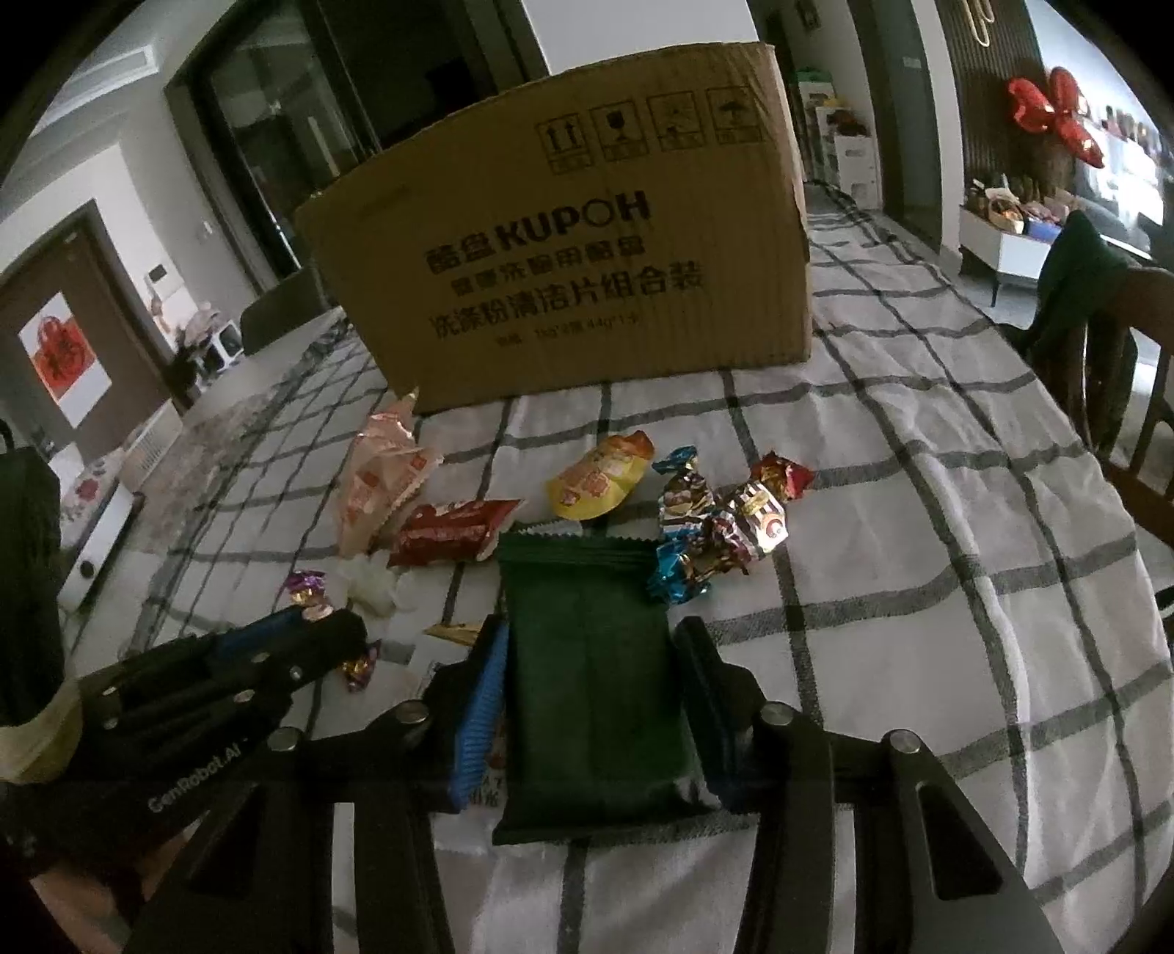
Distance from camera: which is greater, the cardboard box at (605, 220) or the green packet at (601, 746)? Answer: the cardboard box
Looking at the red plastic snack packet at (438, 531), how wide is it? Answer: about 2 centimeters
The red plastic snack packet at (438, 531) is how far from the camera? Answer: about 16 centimeters
